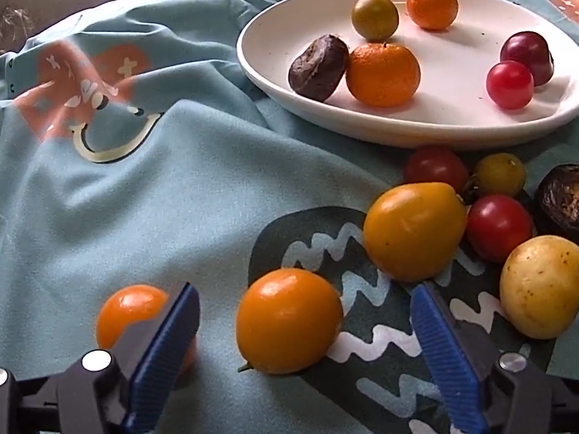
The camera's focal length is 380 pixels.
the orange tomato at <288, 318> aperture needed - 0.034 m
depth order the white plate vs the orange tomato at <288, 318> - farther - The white plate
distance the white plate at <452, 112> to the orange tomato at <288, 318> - 0.159 m
